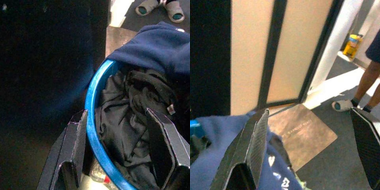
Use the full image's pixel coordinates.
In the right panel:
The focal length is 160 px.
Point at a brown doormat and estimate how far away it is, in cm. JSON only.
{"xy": [303, 136], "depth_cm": 98.4}
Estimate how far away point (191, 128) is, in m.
0.30
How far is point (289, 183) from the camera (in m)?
0.26
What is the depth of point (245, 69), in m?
0.78
